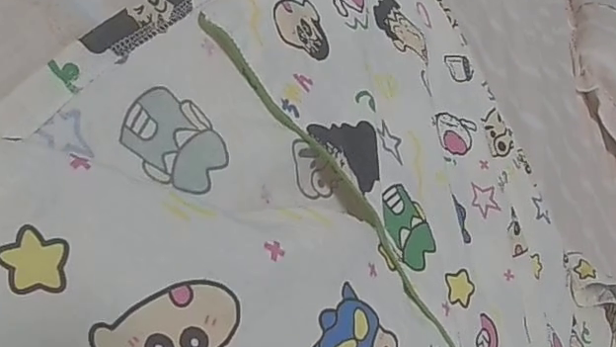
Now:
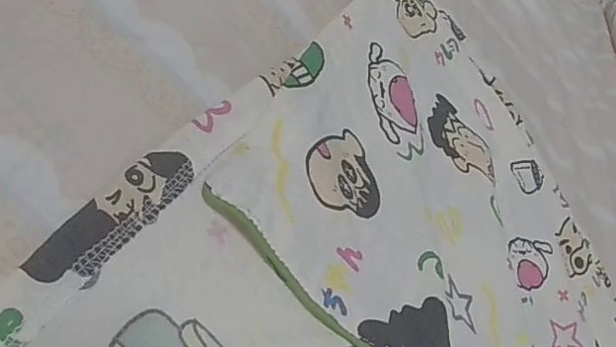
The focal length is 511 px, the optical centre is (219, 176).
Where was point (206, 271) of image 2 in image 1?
[200, 69]
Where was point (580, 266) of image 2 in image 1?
[503, 149]
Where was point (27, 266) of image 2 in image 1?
[82, 40]
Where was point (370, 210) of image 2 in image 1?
[320, 55]
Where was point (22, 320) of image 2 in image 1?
[78, 72]
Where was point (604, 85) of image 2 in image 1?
[551, 24]
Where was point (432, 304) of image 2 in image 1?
[365, 126]
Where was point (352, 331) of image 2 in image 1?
[302, 129]
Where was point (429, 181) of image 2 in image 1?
[371, 49]
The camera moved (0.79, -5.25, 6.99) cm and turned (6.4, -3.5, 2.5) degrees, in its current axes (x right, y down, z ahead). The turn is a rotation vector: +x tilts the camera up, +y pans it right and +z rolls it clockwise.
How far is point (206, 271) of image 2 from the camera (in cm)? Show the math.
Same point in image 1: (200, 69)
Lens distortion: small
Corrected for the turn = (200, 69) rotated by (-6.4, 3.5, -2.5) degrees = (228, 128)
Parallax in y = 128 - 271 = -143 px
Pixels from centre = 128 - 176 = -48 px
Depth = (focal length * move down - pixels from centre * move ahead) / parallax = (511 * (-5.25) - (-48) * 6.99) / (-143) = (-2682.75 - (-335.52)) / (-143) = -2347.23 / (-143) = 16.4 cm
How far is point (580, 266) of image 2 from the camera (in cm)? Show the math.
Same point in image 1: (503, 149)
Lens distortion: too large to triangulate
Depth ≈ 30.8 cm
